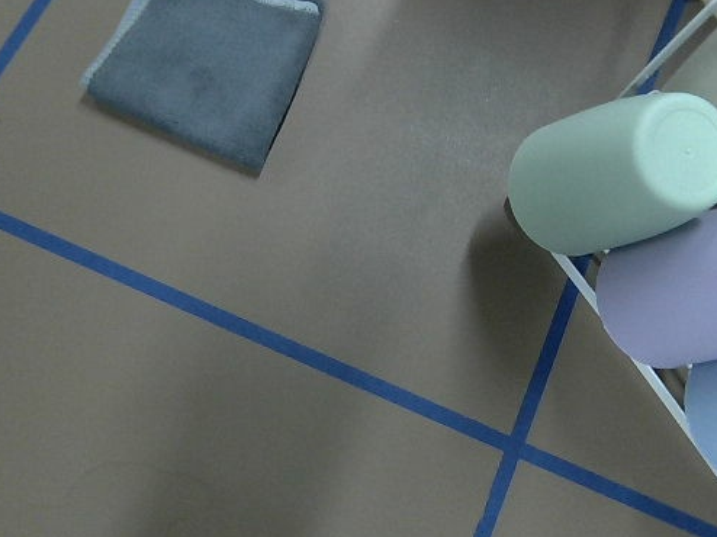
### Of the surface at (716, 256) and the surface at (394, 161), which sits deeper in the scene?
the surface at (394, 161)

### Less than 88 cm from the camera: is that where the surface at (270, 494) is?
yes

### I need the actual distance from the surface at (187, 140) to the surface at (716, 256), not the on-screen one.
32.0 cm

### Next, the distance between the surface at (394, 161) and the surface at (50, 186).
22.2 cm

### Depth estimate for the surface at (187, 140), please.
44.2 cm

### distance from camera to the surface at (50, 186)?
44.1 cm

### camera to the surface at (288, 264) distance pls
43.2 cm

